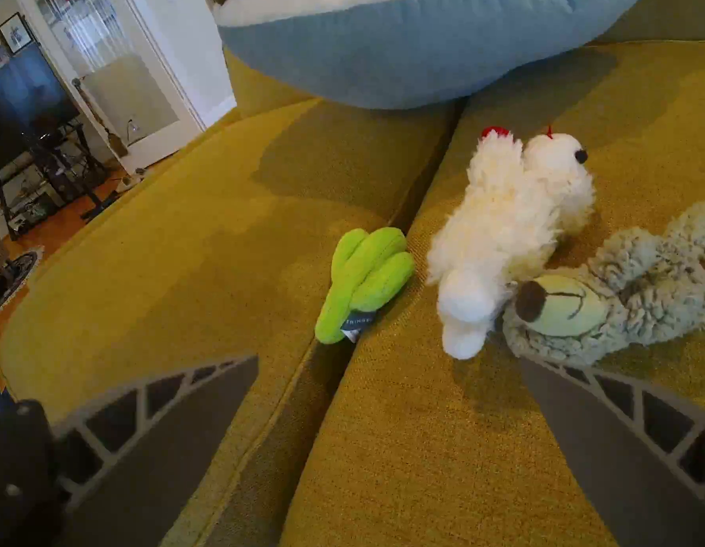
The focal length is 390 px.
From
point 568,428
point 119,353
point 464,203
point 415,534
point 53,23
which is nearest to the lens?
point 568,428

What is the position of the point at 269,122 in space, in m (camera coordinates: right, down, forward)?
(-0.148, -0.262, 0.664)

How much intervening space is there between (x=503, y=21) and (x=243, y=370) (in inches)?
12.90

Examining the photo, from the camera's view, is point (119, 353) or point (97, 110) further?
point (97, 110)

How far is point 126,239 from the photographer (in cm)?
50.9

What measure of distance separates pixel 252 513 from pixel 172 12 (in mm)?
3869

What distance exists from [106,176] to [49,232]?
767 mm

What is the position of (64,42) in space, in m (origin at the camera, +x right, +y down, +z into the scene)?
(-2.425, -1.876, 2.759)

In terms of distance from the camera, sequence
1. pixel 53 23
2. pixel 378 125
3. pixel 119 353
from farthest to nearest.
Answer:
pixel 53 23 > pixel 378 125 > pixel 119 353

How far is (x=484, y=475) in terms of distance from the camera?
0.175m

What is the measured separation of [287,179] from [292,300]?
0.618 feet

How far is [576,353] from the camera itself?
164mm

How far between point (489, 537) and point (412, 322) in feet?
0.433

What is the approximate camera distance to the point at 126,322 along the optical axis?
0.364m

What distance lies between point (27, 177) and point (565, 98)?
4923 mm

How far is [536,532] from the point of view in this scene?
5.87 inches

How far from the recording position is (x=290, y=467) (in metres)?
0.274

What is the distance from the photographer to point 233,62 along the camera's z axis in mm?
880

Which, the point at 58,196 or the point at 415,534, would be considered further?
the point at 58,196

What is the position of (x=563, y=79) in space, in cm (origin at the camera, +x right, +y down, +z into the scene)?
(23.5, -21.9, 38.6)

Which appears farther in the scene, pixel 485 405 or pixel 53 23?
pixel 53 23

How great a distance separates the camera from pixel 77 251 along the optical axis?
56.7 centimetres

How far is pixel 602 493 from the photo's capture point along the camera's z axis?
0.069m
